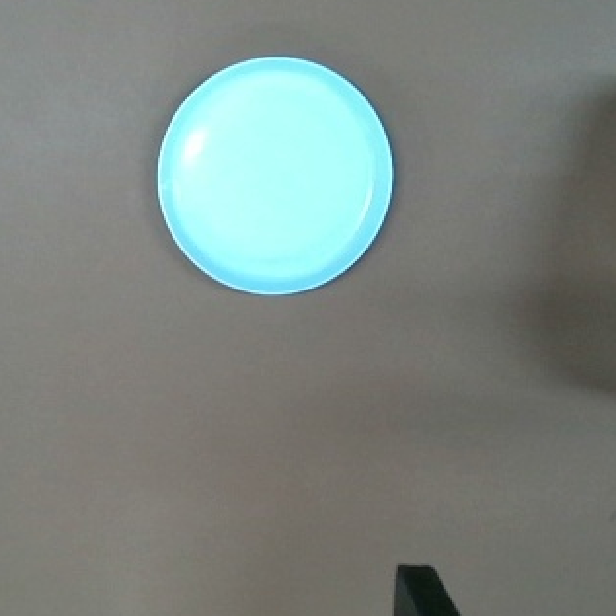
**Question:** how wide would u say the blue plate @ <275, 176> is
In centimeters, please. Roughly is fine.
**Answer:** 18

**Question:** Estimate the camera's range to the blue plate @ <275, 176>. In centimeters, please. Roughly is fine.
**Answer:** 61

